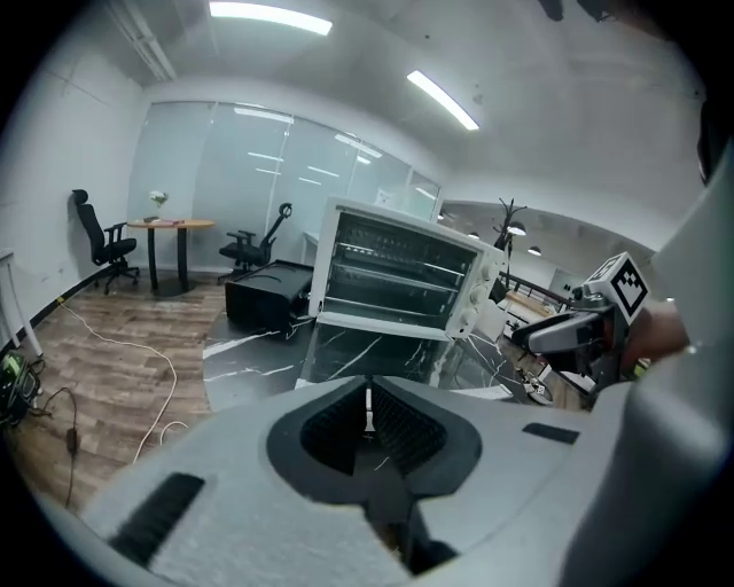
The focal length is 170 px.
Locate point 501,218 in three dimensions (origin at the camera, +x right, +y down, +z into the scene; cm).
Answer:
(282.6, -155.3, 291.1)

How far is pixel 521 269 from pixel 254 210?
5208mm

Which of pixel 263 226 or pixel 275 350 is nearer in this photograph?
pixel 275 350

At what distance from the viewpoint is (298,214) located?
234.1cm

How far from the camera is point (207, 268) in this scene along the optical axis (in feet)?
6.447

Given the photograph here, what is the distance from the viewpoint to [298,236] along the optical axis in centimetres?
247.1

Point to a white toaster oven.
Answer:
[395,275]

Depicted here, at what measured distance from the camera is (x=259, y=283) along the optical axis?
0.351 meters

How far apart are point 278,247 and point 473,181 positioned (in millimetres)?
3863

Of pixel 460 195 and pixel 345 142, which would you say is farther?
pixel 460 195

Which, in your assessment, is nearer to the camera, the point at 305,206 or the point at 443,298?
the point at 443,298

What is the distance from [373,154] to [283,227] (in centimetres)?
189.5

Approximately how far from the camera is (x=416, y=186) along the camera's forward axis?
3.053 m

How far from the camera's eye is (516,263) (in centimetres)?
322.2

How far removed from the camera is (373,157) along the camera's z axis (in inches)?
96.54

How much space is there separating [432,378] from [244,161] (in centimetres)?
292.7

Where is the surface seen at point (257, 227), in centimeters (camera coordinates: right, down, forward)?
(-154.5, -92.1, 213.0)

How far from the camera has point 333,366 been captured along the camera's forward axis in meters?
0.278
